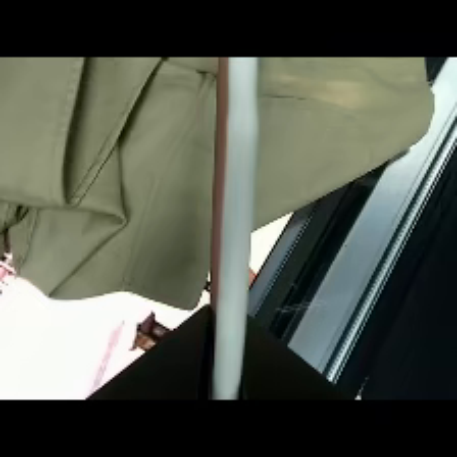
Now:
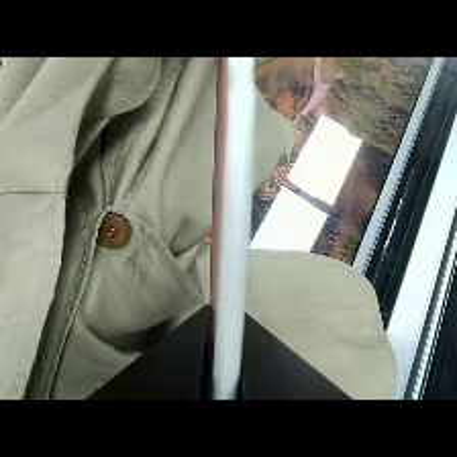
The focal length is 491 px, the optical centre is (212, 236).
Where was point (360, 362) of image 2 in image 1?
[393, 104]
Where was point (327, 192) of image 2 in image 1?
out of view
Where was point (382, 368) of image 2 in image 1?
[414, 112]
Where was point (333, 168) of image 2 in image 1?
out of view
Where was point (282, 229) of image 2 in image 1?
out of view
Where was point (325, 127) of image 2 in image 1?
out of view
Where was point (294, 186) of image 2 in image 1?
out of view
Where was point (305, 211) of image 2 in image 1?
out of view
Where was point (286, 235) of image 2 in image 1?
out of view
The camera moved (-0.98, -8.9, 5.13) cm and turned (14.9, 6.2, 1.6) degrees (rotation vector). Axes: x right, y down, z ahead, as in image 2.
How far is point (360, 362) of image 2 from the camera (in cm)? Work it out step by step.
Match in image 1: (393, 104)
Lens distortion: small
With the camera's turn undone = (393, 104) rotated by (-14.9, -6.2, -1.6) degrees = (328, 233)
Disparity in y = 233 - 362 = -129 px
Pixels from centre = 233 - 236 = -3 px
Depth = (focal length · move down - pixels from centre · move ahead) / disparity = (491 · (-8.9) - (-3) · 5.13) / (-129) = (-4369.9 - (-15.39)) / (-129) = -4354.51 / (-129) = 33.8 cm
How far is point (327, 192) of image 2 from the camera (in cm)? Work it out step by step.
Match in image 1: out of view, so can't triangulate
Depth ≈ 37.1 cm
